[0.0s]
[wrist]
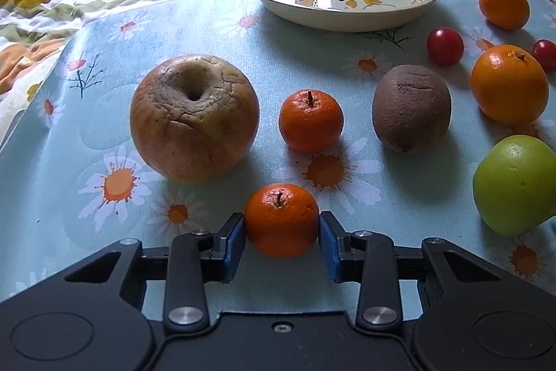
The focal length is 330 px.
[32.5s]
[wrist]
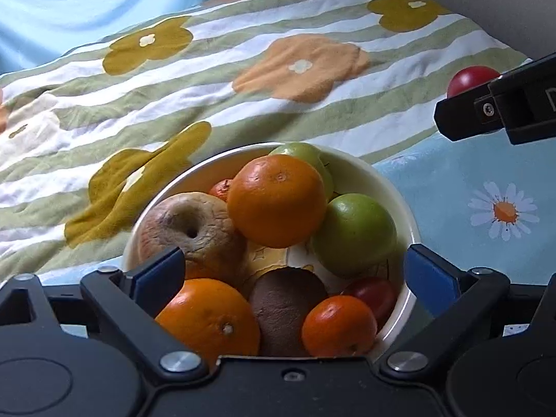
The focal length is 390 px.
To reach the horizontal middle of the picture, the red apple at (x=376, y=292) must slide left.
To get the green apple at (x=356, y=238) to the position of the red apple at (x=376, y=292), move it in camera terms 0.011 m right, 0.031 m down and 0.009 m back.
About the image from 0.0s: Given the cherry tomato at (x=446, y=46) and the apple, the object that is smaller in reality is the cherry tomato.
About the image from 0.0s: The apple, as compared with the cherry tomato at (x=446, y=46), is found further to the left in the image.
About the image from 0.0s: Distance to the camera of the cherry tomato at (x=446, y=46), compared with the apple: farther.
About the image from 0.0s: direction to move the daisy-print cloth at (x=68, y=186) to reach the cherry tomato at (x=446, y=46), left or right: right
